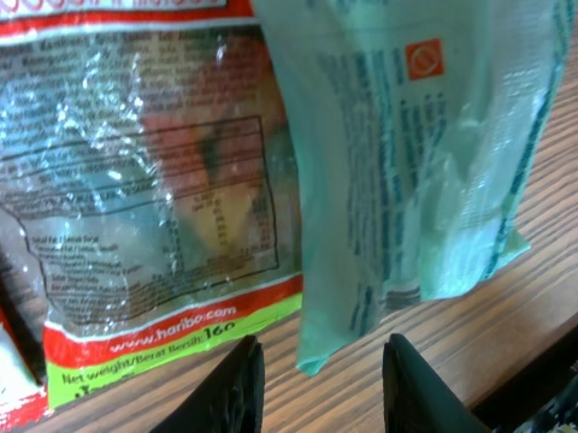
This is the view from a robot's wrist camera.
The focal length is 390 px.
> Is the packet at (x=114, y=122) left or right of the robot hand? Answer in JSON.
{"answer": "left"}
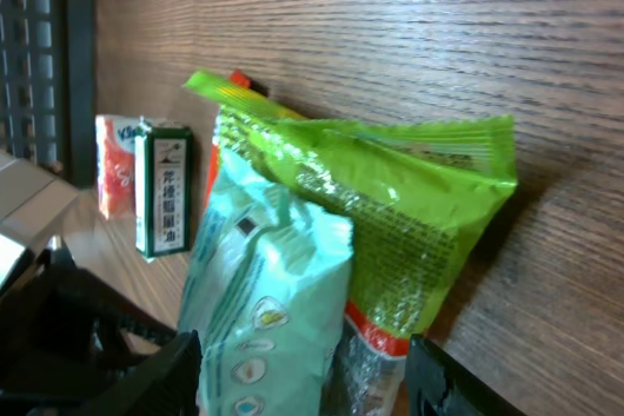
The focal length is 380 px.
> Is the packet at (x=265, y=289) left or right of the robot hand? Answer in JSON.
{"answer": "left"}
